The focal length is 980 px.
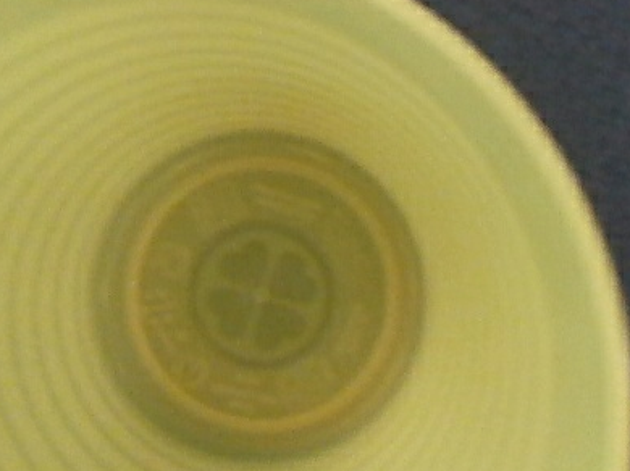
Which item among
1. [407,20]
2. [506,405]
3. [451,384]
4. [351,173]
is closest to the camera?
[407,20]

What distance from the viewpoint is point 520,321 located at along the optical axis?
103mm

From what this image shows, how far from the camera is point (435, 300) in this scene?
5.99 inches

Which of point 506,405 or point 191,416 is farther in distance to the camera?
point 191,416

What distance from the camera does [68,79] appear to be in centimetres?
11.0

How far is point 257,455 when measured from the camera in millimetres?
158

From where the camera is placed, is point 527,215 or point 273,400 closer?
point 527,215

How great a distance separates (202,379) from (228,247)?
0.072ft

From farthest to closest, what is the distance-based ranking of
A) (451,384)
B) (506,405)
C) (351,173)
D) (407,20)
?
1. (351,173)
2. (451,384)
3. (506,405)
4. (407,20)

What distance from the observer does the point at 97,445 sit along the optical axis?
0.466 feet

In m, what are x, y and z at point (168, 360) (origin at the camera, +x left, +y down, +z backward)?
(0.024, 0.020, -0.162)

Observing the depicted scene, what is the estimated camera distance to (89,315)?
15.5 cm

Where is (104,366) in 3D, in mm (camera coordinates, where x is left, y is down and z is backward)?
(33, 20, -155)

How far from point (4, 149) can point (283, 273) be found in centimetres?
5.8

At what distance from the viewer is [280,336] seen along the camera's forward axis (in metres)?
0.161

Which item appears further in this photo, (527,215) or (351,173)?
(351,173)

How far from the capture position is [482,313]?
0.122 metres

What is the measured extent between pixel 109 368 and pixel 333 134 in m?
0.051

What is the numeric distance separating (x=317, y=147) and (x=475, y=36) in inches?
1.27

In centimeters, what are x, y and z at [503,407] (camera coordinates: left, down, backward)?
(-2.1, 1.9, -10.8)

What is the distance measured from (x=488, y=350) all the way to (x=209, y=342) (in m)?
0.058

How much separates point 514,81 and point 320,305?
4.9 cm

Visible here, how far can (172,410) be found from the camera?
16.0cm
